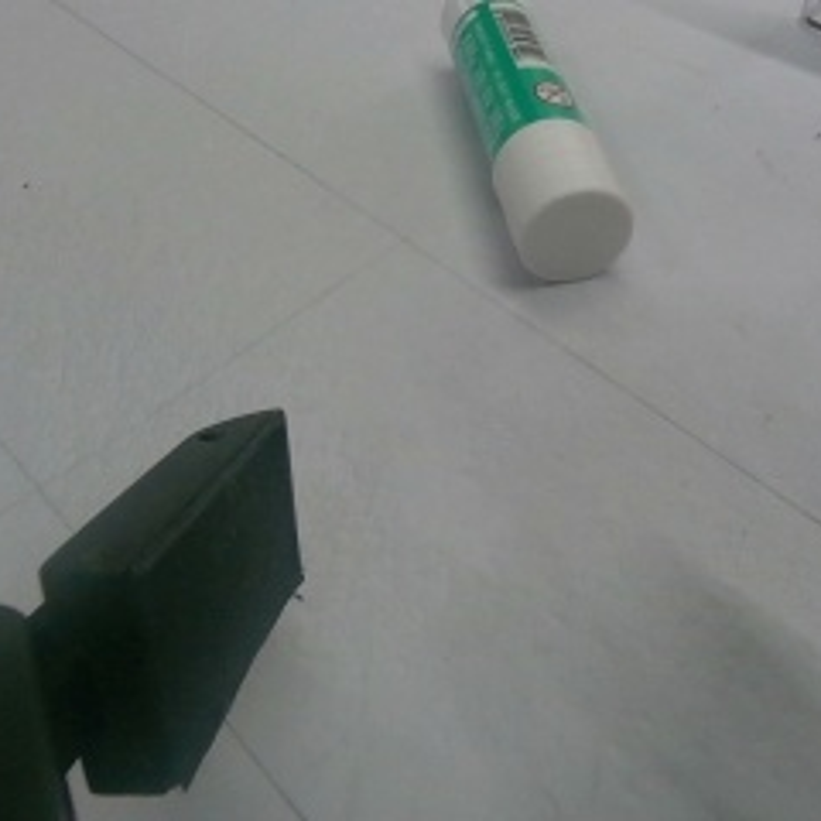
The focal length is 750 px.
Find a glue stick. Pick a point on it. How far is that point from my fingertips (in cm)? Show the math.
Where the fingertips would meet: at (580, 453), depth ≈ 11.2 cm
Glue stick: at (555, 183), depth ≈ 15.3 cm
Forward = object depth - fingertip depth = 15.3 - 11.2 = 4.1 cm
Right of the fingertips ≈ -0.2 cm
Down from the fingertips ≈ -5.3 cm
Distance = sqrt(forward^2 + right^2 + down^2) = sqrt(4.1^2 + (-0.2)^2 + (-5.3)^2) = 6.7 cm
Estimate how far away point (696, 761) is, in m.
0.114
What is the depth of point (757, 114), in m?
0.210
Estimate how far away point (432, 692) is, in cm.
12.0
